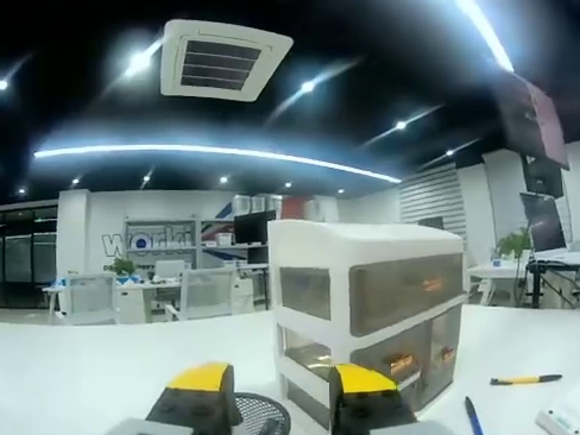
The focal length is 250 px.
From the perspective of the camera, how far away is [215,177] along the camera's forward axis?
191.83 inches

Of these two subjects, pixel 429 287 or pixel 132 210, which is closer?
pixel 429 287

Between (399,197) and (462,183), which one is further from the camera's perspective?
(399,197)

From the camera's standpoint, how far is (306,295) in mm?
236

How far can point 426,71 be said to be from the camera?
213.6 cm

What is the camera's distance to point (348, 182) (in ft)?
18.209

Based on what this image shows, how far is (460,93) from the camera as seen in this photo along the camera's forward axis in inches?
93.05

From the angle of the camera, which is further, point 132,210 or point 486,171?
point 132,210

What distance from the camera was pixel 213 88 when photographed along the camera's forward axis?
1.987m

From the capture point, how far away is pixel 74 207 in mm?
3564

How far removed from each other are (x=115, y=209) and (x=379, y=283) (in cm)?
540.0

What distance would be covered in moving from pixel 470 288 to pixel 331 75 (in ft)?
8.607

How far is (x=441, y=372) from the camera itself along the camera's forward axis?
23.9 cm

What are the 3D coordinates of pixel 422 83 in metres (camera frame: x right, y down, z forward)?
(1.543, -1.615, 2.349)

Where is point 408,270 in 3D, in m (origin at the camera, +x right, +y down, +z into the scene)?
(0.112, 0.047, 0.214)

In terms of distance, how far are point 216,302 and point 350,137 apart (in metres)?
3.072

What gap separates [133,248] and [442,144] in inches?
239.18
